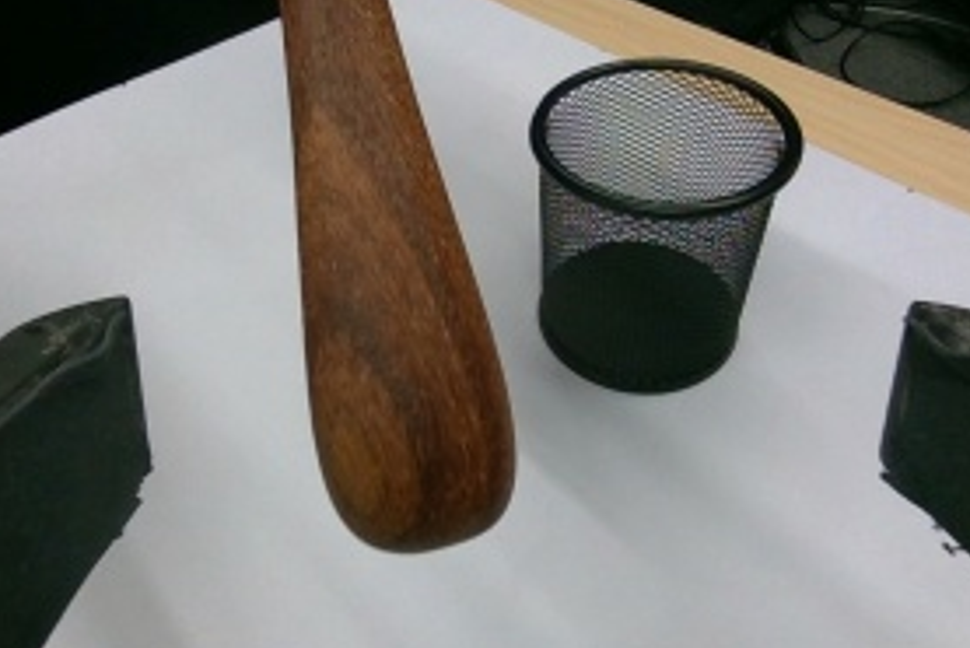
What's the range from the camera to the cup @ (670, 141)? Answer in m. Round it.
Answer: 0.30 meters.
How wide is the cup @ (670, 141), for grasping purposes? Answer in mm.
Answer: 73 millimeters.
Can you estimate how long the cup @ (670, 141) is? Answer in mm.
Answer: 126 millimeters.
